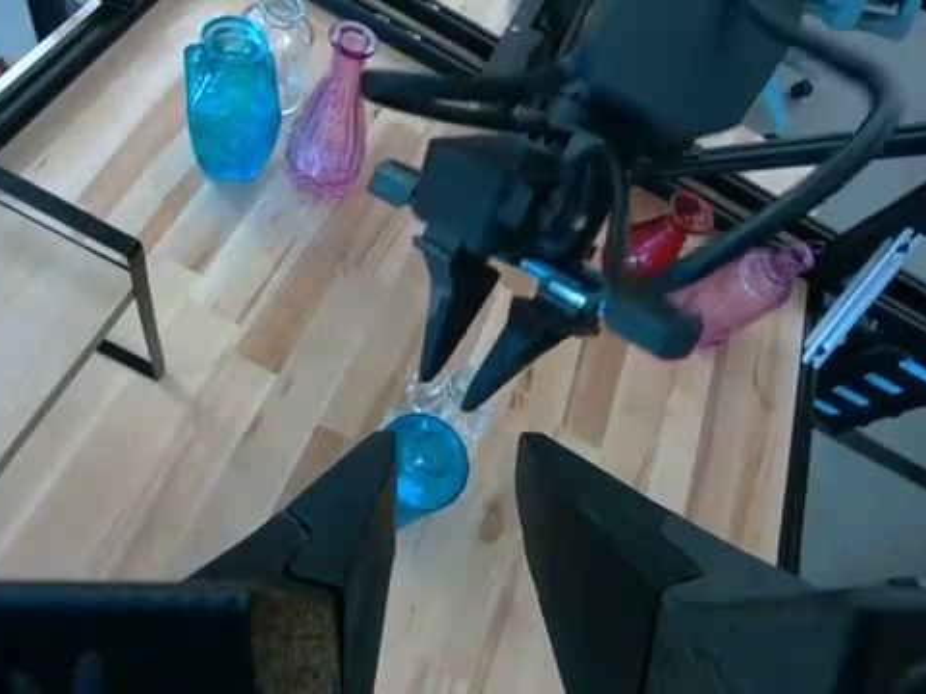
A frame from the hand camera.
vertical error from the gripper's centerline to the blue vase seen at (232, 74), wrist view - Up by 91 millimetres
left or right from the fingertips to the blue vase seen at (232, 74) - Left
